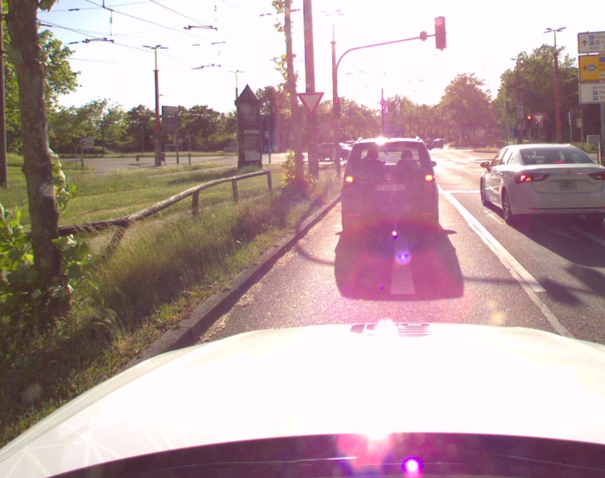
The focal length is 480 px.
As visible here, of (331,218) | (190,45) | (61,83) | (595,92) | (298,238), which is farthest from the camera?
(61,83)

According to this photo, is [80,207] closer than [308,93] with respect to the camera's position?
Yes

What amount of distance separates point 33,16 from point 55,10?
293 mm

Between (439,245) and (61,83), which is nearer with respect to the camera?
(439,245)

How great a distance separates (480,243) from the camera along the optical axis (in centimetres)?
704

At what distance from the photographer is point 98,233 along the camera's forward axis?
16.3 ft

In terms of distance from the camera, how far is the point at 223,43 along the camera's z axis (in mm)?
21675

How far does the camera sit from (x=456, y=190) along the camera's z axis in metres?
14.5

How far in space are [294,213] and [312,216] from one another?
357 millimetres

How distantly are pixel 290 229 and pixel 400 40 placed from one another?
1110 cm

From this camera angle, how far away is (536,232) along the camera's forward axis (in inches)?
301

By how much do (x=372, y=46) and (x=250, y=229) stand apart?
11.5 meters

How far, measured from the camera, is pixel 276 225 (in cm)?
838

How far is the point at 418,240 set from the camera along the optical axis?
24.7 feet

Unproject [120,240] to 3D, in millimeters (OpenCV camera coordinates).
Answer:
(-2061, -26, 6179)

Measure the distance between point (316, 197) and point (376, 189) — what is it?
437 cm

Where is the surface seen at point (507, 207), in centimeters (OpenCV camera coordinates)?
(382, -53, 861)

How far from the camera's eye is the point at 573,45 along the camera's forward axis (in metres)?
19.2

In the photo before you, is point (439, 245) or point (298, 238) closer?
point (439, 245)

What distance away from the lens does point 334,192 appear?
13615 mm

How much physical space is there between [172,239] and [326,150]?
41.6 m

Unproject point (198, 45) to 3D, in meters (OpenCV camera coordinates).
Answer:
(-4.83, -8.88, 22.50)

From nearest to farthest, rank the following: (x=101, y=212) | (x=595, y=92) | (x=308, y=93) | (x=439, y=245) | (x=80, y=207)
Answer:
(x=439, y=245) < (x=101, y=212) < (x=80, y=207) < (x=308, y=93) < (x=595, y=92)
